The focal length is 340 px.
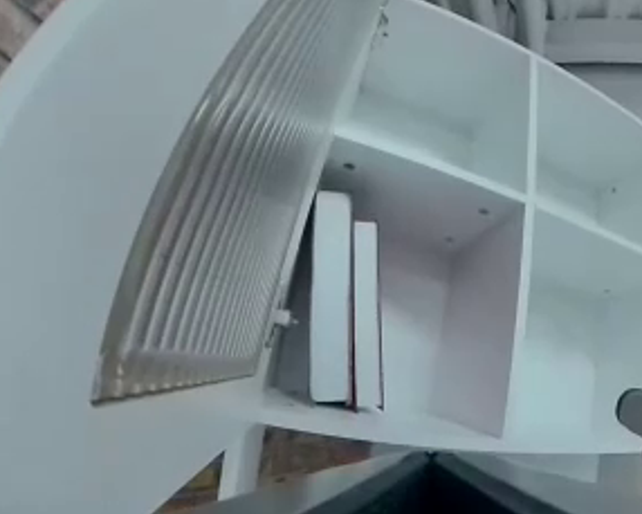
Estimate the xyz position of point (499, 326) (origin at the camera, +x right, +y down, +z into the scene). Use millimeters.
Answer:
(224, 90, 385)

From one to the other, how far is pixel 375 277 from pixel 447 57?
0.446 meters

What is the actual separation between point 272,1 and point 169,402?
167 millimetres

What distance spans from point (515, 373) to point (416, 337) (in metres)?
0.245

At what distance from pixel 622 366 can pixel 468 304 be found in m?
0.400

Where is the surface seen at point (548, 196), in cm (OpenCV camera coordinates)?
(53.1, -15.9, 68.0)

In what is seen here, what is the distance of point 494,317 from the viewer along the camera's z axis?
401mm

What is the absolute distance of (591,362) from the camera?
558mm

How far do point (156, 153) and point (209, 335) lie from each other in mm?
104

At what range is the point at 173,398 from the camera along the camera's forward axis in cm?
14.1

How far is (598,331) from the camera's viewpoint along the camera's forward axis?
0.573 m

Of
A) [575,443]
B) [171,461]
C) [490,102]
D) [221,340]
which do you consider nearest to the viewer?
[171,461]

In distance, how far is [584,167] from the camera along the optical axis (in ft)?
2.095

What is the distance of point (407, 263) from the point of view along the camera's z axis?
604mm

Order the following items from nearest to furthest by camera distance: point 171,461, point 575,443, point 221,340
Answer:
point 171,461 → point 221,340 → point 575,443

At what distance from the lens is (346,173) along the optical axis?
46.9cm

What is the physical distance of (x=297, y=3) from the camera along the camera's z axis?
0.506ft

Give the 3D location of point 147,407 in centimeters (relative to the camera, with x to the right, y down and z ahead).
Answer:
(-6.5, 5.2, 11.8)

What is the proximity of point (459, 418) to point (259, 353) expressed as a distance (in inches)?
12.43

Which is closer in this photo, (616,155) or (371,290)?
(371,290)

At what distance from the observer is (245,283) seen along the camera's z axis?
0.722 ft

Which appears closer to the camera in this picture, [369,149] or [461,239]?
[369,149]

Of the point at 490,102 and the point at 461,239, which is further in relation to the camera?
the point at 490,102
